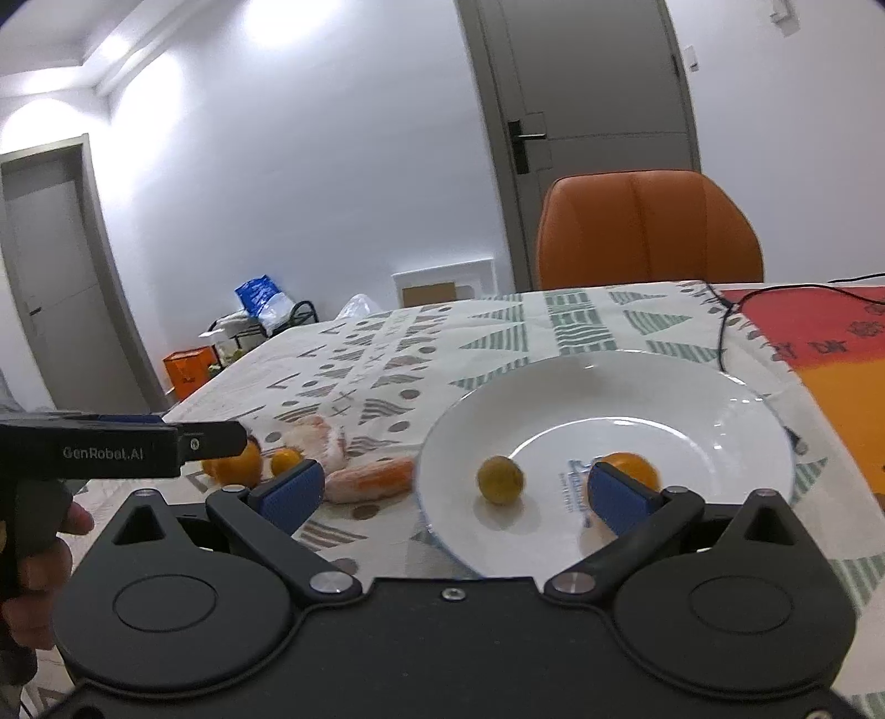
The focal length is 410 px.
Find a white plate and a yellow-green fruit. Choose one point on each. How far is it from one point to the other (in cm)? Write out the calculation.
White plate: pixel (708, 433), depth ≈ 21.5 cm
Yellow-green fruit: pixel (499, 478), depth ≈ 21.4 cm
Difference across the image ≈ 13.2 cm
Depth difference = 21.5 - 21.4 = 0.1 cm
Total distance = sqrt(difference across the image^2 + depth difference^2) = sqrt(13.2^2 + 0.1^2) = 13.2 cm
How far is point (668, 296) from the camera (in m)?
0.465
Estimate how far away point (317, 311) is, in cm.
201.6
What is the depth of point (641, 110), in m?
1.324
